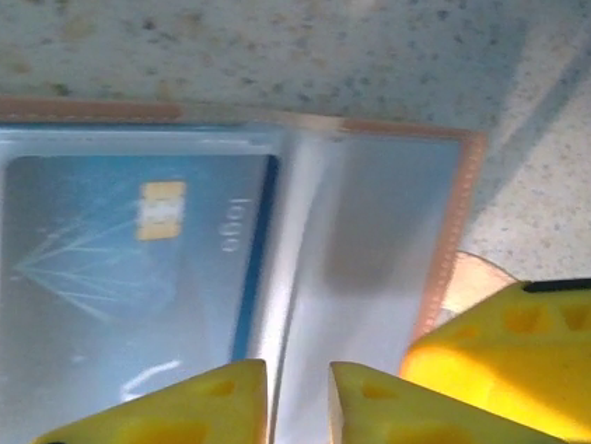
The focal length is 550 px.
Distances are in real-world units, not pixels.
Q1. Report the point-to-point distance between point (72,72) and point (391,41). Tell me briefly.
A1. It's about 8.5 centimeters.

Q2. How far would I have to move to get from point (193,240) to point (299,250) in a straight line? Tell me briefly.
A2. About 3.3 centimeters.

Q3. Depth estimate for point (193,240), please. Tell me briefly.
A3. Approximately 10.4 centimeters.

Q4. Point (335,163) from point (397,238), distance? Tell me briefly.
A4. Best guess: 3.9 centimeters.

